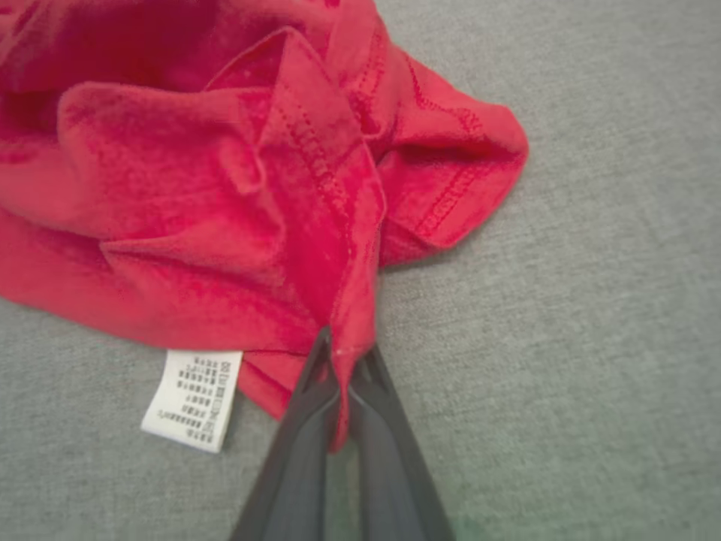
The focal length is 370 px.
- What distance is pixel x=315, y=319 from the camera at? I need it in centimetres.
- about 9.8 centimetres
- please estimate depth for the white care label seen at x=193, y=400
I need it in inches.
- about 3.7 inches
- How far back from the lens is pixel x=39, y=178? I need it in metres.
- about 0.111 metres
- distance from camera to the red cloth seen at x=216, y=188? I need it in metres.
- about 0.103 metres
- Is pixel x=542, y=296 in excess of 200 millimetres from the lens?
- no
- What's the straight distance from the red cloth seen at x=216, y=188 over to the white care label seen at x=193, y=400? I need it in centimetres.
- about 5.8 centimetres
